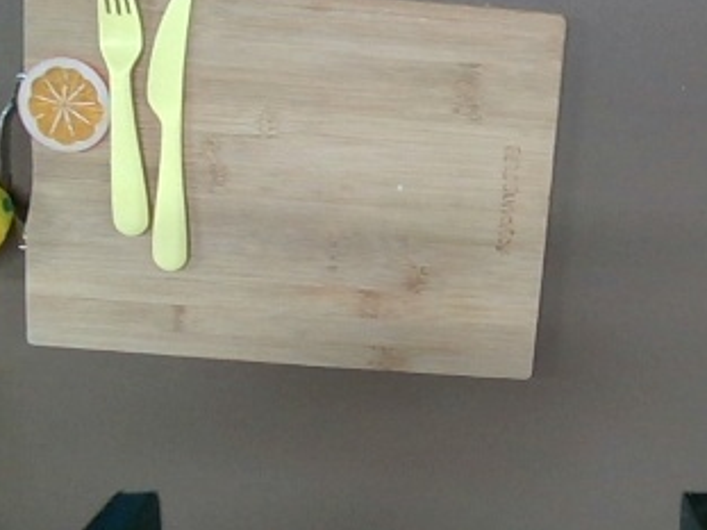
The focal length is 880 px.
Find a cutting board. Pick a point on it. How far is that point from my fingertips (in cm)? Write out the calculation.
Where the fingertips would meet: at (422, 511), depth ≈ 16.4 cm
Cutting board: at (292, 180), depth ≈ 55.4 cm
Ahead = object depth − fingertip depth = 55.4 − 16.4 = 39.0 cm
Right of the fingertips ≈ -10.6 cm
Down from the fingertips ≈ -6.1 cm
Straight-line distance = √(ahead² + right² + down²) = √(39.0² + (-10.6)² + (-6.1)²) = 40.9 cm
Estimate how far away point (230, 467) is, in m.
0.594
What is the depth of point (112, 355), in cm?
57.8
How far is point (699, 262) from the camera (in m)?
0.584
